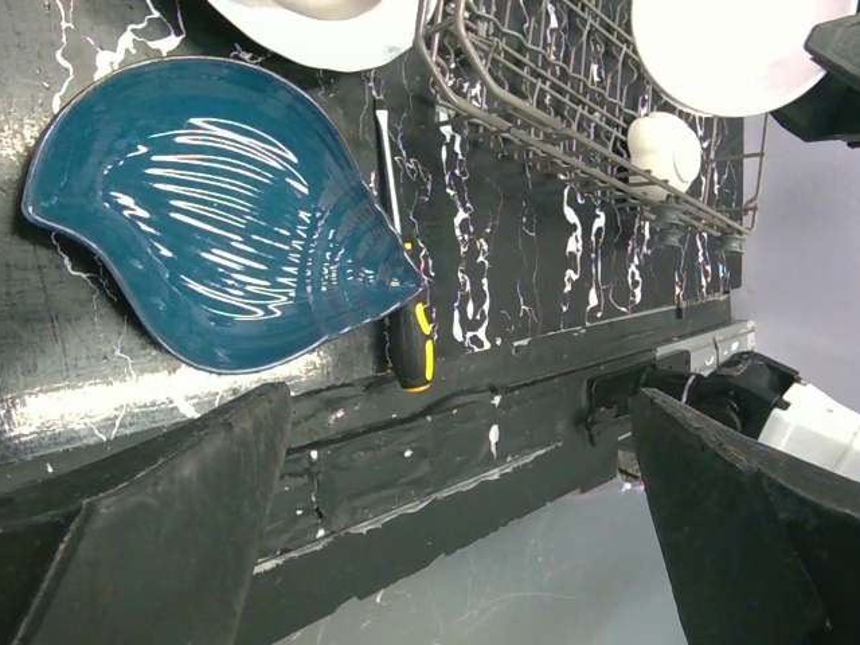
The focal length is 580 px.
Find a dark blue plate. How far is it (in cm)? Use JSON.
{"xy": [195, 175], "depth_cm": 30.2}
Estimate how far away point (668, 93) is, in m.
0.314
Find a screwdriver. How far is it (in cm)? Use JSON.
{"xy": [409, 323], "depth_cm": 39.3}
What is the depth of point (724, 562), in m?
0.097
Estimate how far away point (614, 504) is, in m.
0.632
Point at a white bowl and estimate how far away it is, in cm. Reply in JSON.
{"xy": [728, 66], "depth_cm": 31.5}
